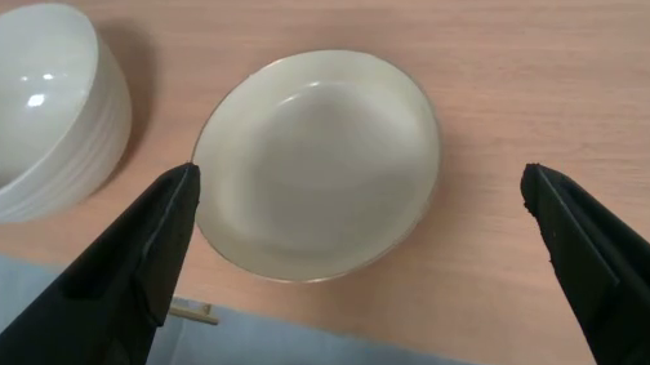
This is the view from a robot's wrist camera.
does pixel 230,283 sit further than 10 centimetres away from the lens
Yes

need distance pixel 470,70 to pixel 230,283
Around 19.7 centimetres

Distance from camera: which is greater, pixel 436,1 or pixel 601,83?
Pixel 436,1

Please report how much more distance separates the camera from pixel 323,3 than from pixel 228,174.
Around 5.6 centimetres

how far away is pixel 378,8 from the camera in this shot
Around 30.4 centimetres

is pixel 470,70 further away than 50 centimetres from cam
No

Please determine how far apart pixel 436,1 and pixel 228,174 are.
Around 18.4 centimetres

